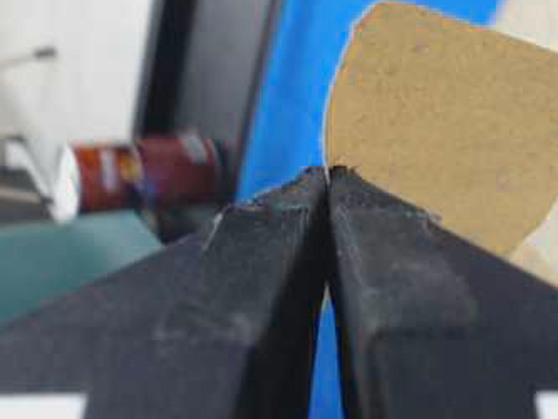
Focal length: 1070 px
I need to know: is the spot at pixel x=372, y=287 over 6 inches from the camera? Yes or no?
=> No.
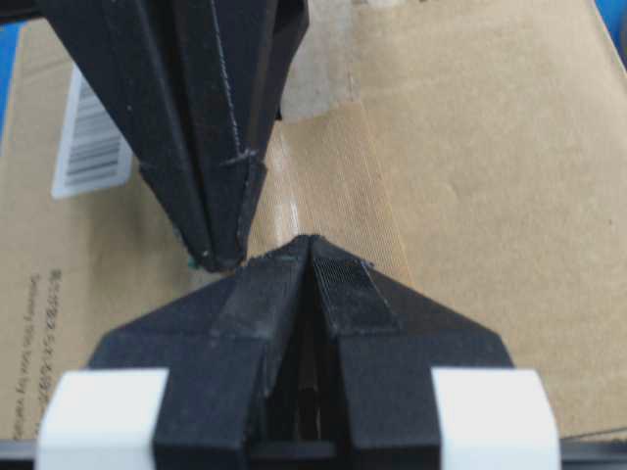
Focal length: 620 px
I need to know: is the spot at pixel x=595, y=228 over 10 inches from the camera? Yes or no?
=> No.
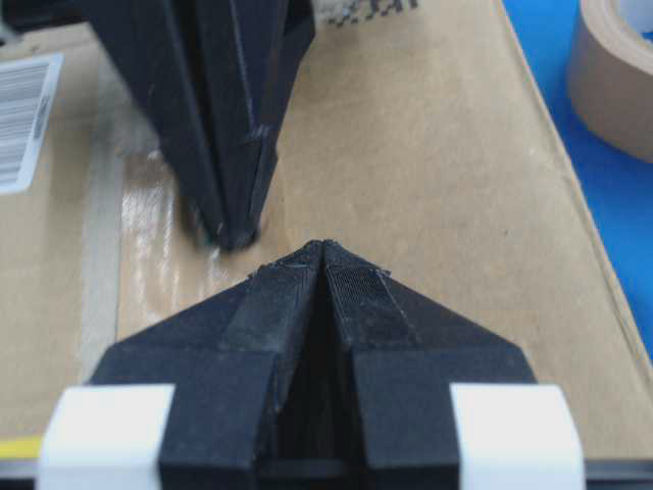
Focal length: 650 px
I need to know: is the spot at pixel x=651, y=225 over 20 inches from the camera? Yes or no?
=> No.
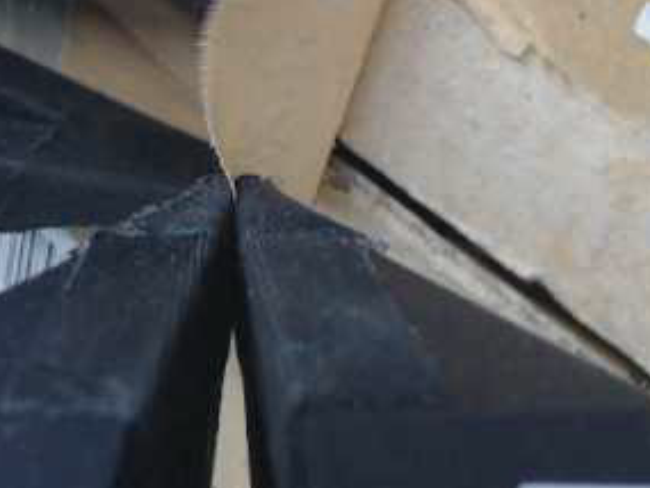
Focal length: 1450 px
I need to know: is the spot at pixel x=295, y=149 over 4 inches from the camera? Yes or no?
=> Yes.
